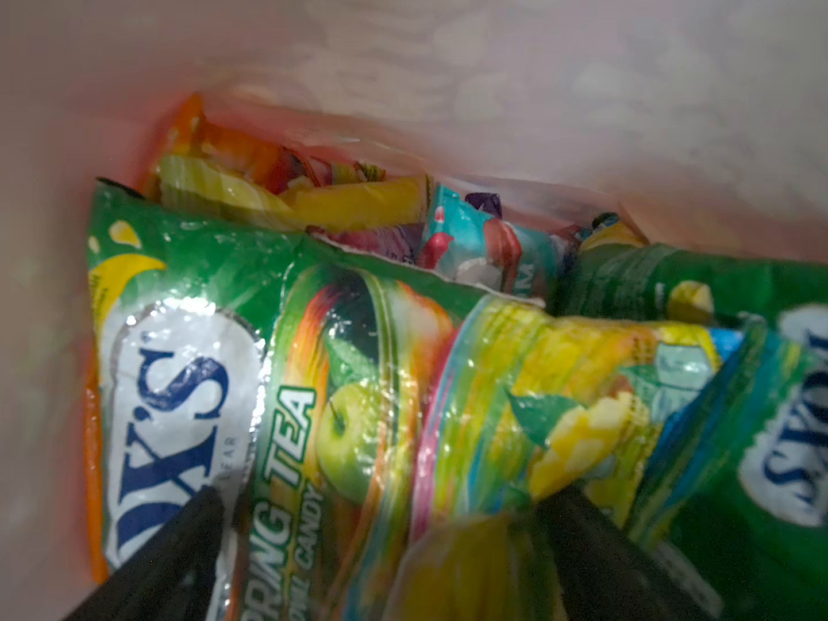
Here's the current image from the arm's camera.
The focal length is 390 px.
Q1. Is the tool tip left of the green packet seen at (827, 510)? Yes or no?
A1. Yes.

